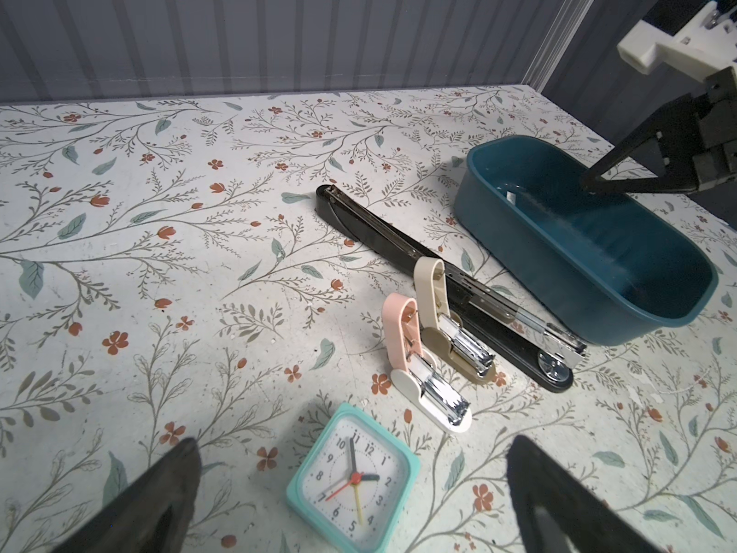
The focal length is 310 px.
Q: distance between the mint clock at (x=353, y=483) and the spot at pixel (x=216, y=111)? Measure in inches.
17.4 in
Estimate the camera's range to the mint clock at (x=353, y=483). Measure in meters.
0.181 m
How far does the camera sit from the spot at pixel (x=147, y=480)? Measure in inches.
2.8 in
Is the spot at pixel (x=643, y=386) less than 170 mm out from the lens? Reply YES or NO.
NO
